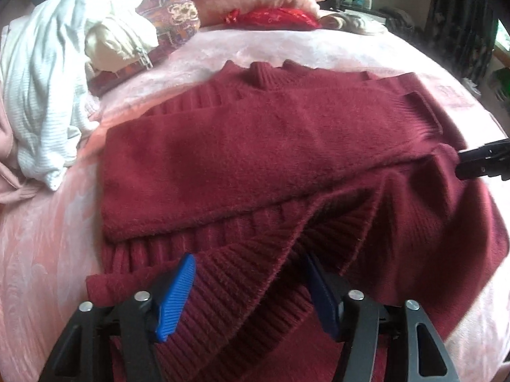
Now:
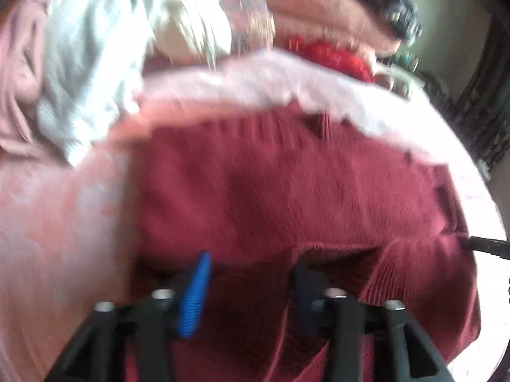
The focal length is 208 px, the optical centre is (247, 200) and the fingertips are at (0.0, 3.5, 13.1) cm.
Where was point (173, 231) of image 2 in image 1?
[126, 205]
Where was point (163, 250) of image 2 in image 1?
[119, 221]
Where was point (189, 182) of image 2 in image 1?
[136, 161]
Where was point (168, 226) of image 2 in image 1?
[122, 202]
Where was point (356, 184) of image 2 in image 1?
[300, 112]
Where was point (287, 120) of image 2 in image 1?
[224, 82]
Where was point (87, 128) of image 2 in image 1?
[59, 156]
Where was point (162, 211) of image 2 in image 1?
[117, 192]
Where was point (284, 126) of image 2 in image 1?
[222, 89]
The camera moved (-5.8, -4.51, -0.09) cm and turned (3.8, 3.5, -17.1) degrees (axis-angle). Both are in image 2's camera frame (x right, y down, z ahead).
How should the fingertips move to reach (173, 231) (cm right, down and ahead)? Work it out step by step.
Same point in image 1: (126, 205)
Lens distortion: too large to triangulate
Estimated depth ≈ 16.2 cm
Right of the camera ≈ -6.1 cm
Down from the camera ≈ 2.6 cm
Offset = (right, down, depth) − fingertips = (-6.1, 2.6, 16.2) − (0.0, 3.5, 13.1) = (-6.1, -0.9, 3.1) cm
Is that point where the fingertips would close? no
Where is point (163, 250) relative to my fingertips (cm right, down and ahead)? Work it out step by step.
Same point in image 1: (119, 221)
Lens distortion: too large to triangulate
Estimated depth ≈ 15.1 cm
Right of the camera ≈ -6.7 cm
Down from the camera ≈ 3.9 cm
Offset = (right, down, depth) − fingertips = (-6.7, 3.9, 15.1) − (0.0, 3.5, 13.1) = (-6.7, 0.4, 2.0) cm
Is that point where the fingertips would close? no
